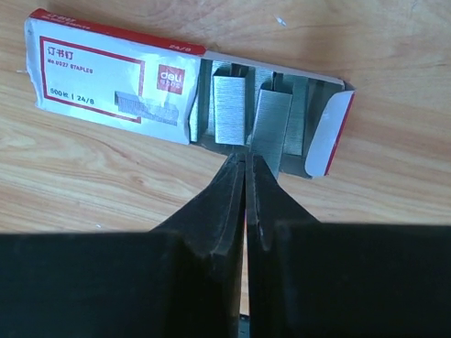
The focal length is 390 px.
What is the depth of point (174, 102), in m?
0.149
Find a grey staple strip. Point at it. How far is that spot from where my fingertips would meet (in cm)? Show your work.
Where the fingertips would meet: at (229, 166), depth ≈ 14.9 cm
Grey staple strip: at (274, 102), depth ≈ 14.3 cm
Ahead = object depth - fingertip depth = 14.3 - 14.9 = -0.6 cm
Right of the fingertips ≈ 1.6 cm
Down from the fingertips ≈ -2.4 cm
Total distance = √(ahead² + right² + down²) = √((-0.6)² + 1.6² + (-2.4)²) = 2.9 cm
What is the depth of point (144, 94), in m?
0.150
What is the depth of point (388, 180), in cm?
16.2
